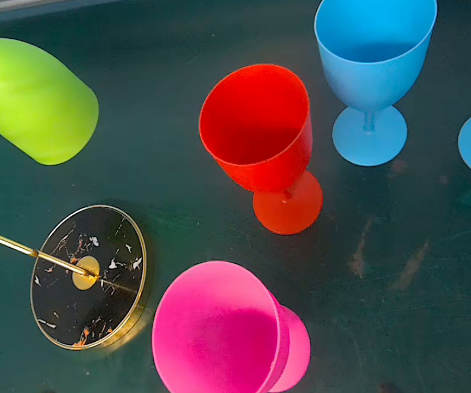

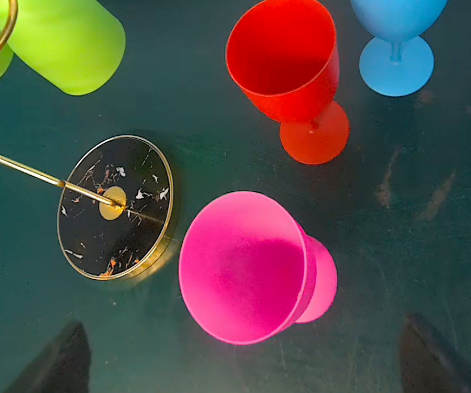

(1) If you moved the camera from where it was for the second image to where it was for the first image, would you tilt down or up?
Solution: up
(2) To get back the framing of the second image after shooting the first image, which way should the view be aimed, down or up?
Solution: down
